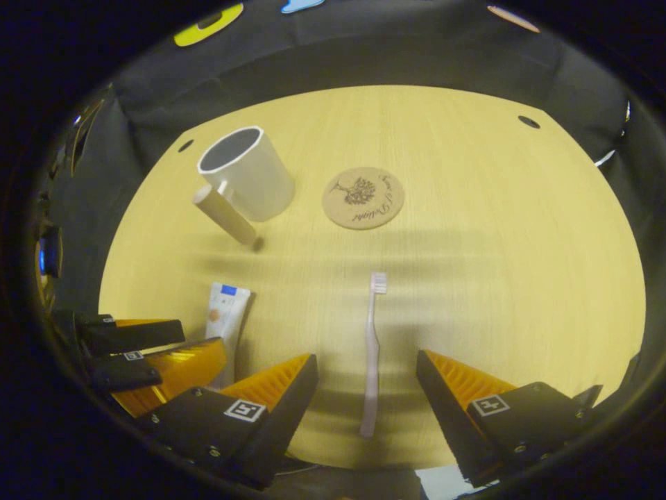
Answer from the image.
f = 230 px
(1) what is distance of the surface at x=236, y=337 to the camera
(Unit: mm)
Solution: 180 millimeters
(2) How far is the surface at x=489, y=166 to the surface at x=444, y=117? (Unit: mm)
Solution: 116 millimeters
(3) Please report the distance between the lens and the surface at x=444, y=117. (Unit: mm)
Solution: 235 millimeters
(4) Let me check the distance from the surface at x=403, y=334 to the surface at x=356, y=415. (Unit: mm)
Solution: 92 millimeters
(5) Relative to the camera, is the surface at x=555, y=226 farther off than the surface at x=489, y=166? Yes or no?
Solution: No
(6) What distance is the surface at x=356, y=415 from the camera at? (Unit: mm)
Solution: 136 millimeters
